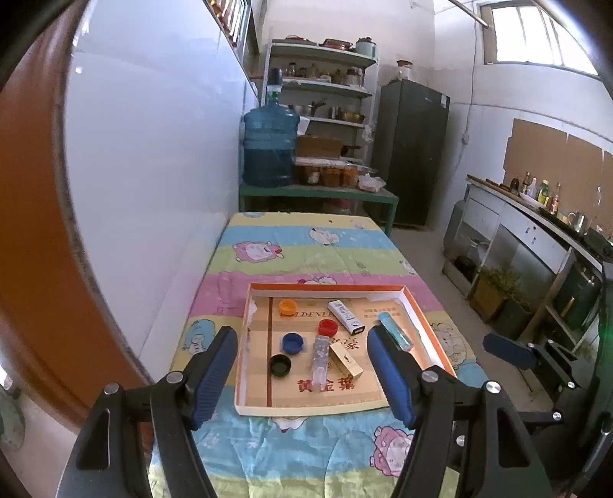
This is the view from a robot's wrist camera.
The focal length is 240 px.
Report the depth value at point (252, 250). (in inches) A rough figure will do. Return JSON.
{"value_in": 22}

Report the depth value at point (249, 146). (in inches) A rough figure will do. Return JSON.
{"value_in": 38}

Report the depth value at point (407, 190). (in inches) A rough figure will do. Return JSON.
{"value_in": 80}

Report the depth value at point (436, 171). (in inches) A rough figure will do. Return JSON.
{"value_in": 76}

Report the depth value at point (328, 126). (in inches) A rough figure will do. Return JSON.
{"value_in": 79}

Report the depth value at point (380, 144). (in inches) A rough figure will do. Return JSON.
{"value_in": 76}

